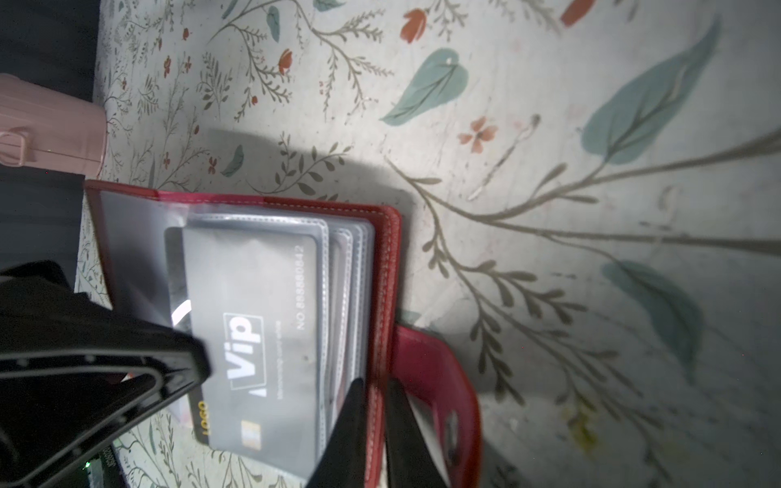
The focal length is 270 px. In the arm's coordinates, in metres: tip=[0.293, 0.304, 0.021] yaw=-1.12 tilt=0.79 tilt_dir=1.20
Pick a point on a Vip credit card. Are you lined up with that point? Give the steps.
Vip credit card: pixel (253, 338)
Spot straight below the gripper: (380, 396)
Gap right in the picture: about -0.032 m
Gap up in the picture: about 0.019 m
Picture right, in the arm's axes = (cos(yaw), sin(yaw)) = (cos(-1.12), sin(-1.12)) = (0.436, -0.900)
Picture up, in the arm's axes = (-sin(yaw), cos(yaw)) = (0.900, 0.436)
Move = gap right * picture right + gap up * picture up = -0.032 * (0.436, -0.900) + 0.019 * (0.900, 0.436) = (0.003, 0.037) m
Target = tip + move = (0.293, 0.304) + (0.003, 0.037) = (0.296, 0.341) m
Distance to move = sqrt(0.003^2 + 0.037^2) = 0.037 m
Lined up (within 0.02 m)? 0.037 >= 0.02, so no
